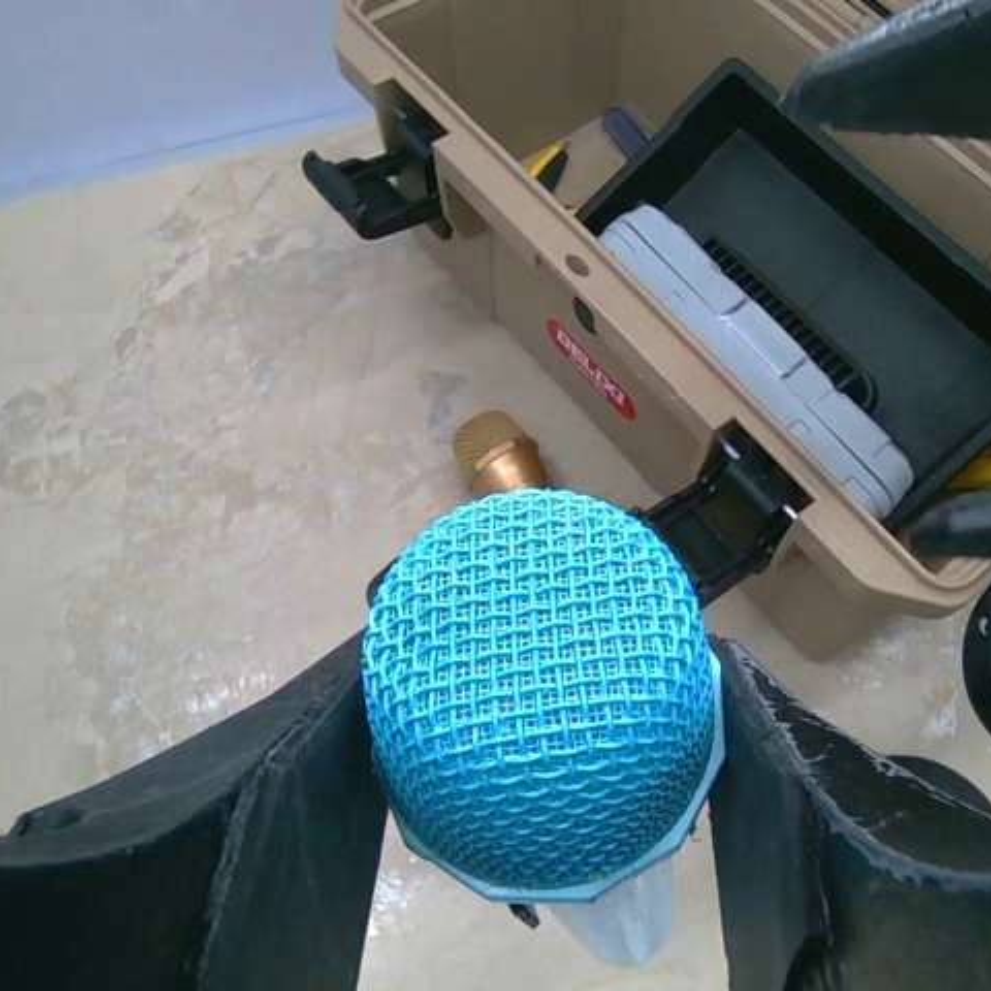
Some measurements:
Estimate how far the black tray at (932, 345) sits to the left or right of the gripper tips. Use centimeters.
Right 20.7 cm

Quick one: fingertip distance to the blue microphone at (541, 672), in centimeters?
Around 3.2 cm

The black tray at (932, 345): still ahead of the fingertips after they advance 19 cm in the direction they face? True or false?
True

